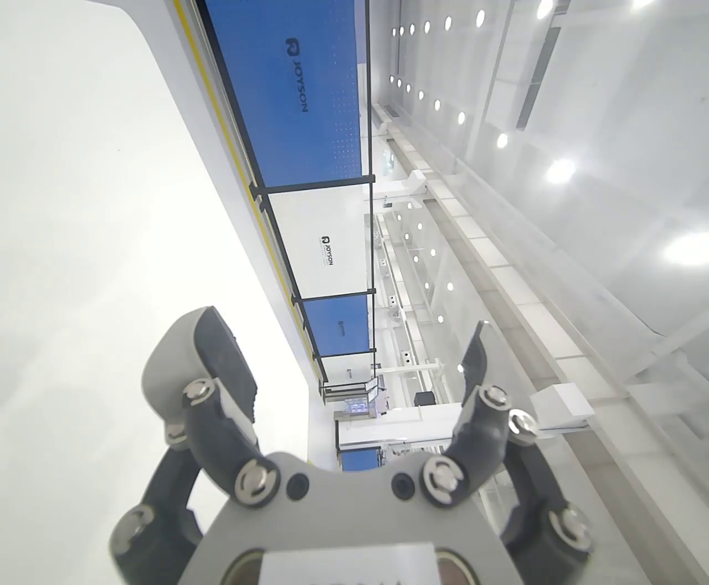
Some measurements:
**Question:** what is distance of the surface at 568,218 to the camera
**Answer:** 4.54 meters, roughly.

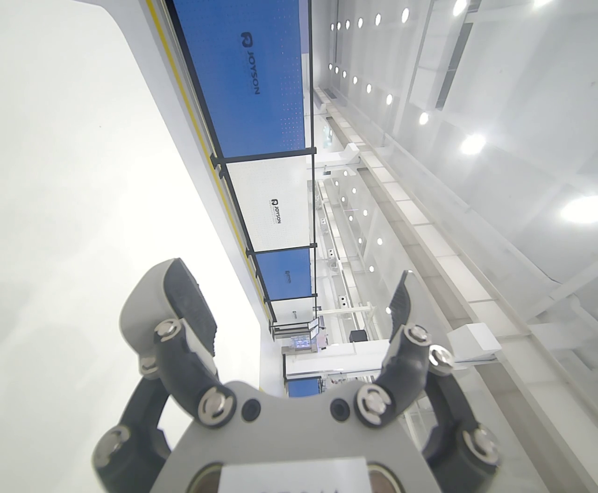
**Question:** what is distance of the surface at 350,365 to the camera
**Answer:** 4.77 meters, roughly.

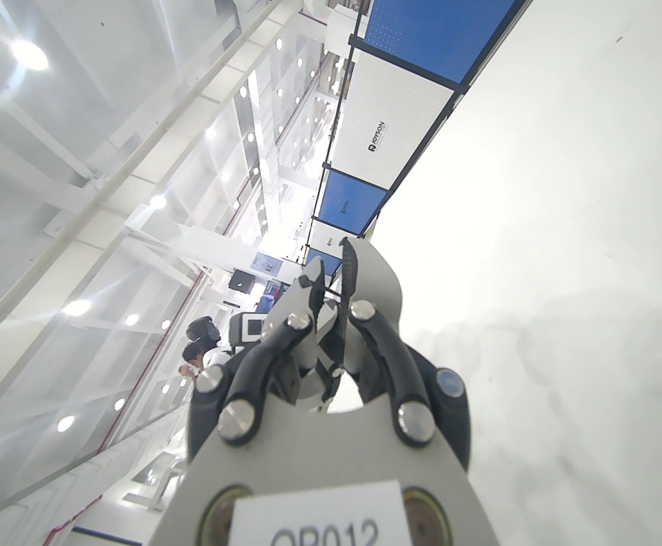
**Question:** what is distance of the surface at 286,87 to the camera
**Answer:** 8.39 meters, roughly.

